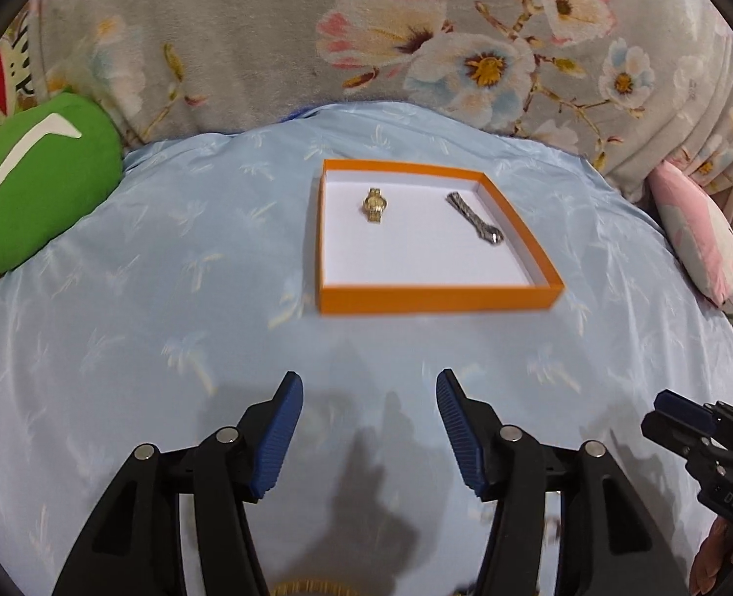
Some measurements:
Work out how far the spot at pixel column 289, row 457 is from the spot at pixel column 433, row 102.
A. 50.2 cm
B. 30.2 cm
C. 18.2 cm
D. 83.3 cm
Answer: A
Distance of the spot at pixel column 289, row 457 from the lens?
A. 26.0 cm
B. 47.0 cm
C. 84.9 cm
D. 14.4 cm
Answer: D
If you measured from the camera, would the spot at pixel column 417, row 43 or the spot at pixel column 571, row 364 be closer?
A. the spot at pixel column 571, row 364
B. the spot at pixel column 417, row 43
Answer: A
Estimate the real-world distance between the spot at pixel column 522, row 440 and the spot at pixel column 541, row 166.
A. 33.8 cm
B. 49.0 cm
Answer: B
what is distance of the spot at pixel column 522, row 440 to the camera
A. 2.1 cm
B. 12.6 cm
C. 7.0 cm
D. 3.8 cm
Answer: C
